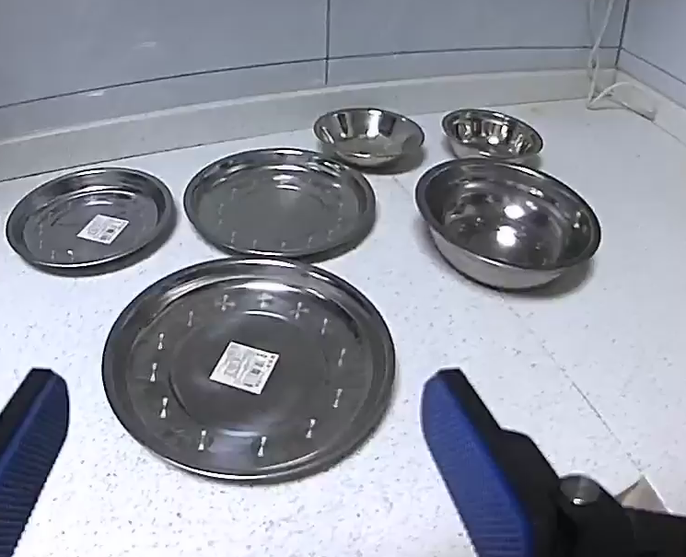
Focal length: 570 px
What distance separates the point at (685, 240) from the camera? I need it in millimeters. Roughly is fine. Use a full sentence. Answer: In this image, the depth of the point at (685, 240) is roughly 585 millimetres.
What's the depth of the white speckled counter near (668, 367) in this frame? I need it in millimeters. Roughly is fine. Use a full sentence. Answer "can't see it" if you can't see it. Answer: The picture puts the white speckled counter near (668, 367) at a depth of 434 millimetres.
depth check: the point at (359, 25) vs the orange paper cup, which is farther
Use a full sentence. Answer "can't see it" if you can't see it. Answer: can't see it
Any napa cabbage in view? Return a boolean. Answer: False
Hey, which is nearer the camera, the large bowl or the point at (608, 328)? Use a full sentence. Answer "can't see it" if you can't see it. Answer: Of the large bowl and the point at (608, 328), the one in front from the camera's view is the point at (608, 328).
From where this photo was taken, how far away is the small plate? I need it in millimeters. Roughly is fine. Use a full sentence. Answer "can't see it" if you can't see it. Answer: The estimated depth of the small plate from the camera is 516 millimetres.
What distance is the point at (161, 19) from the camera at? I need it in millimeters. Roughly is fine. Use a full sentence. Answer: The range from the camera to the point at (161, 19) is 555 millimetres.
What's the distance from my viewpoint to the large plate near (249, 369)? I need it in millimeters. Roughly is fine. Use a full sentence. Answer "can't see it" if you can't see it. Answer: The estimated depth of the large plate near (249, 369) from the camera is 409 millimetres.
